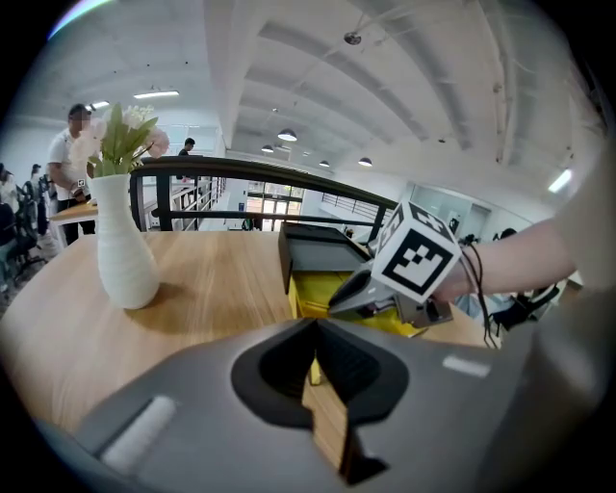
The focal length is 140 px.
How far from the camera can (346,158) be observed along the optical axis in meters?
6.434

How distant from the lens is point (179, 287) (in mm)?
208

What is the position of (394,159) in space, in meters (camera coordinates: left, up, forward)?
(-3.276, 3.425, 4.773)

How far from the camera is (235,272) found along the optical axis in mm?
296

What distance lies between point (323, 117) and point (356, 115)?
1105mm

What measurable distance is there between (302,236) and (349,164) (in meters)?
7.415

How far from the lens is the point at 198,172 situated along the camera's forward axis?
460 mm

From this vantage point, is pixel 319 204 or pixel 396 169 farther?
pixel 319 204

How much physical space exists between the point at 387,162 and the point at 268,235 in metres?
6.482

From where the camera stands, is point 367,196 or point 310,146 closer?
point 367,196

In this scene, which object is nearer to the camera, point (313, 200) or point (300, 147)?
point (300, 147)

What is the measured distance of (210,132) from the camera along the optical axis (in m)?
3.535

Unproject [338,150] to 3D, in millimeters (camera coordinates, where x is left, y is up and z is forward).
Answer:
(-1293, 4510, 6082)

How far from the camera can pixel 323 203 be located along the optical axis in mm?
7797

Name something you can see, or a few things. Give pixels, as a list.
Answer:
- vase (120, 255)
- box (313, 290)

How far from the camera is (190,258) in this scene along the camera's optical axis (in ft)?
0.951

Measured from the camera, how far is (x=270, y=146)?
16.977 ft

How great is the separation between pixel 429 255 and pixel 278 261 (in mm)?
343
